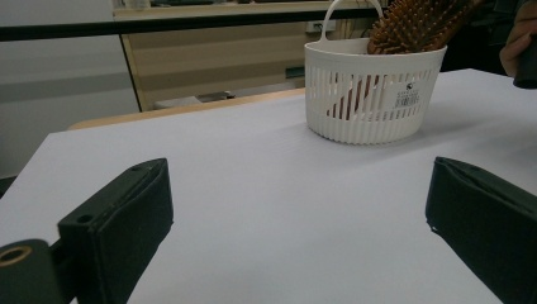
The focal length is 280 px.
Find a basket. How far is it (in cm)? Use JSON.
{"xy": [370, 95], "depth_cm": 28.5}
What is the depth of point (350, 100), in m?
0.294
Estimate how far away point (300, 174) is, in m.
0.272
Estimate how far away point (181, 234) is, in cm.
20.5
